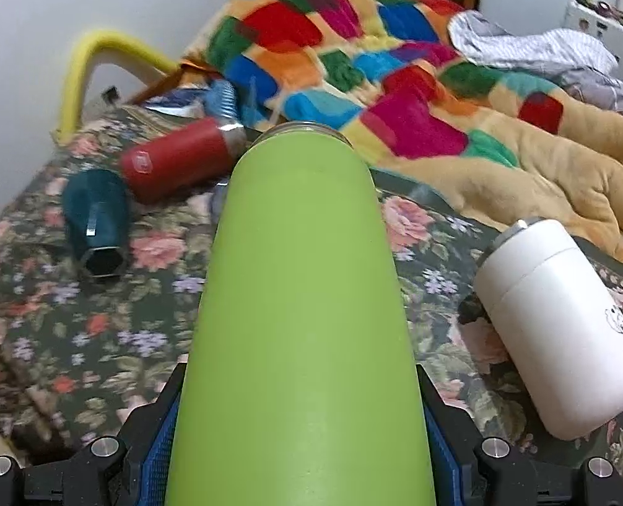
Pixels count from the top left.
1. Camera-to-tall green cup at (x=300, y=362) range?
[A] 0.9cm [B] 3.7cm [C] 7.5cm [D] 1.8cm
C
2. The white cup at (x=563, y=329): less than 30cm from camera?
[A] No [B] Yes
B
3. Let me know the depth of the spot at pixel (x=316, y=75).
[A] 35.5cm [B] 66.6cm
B
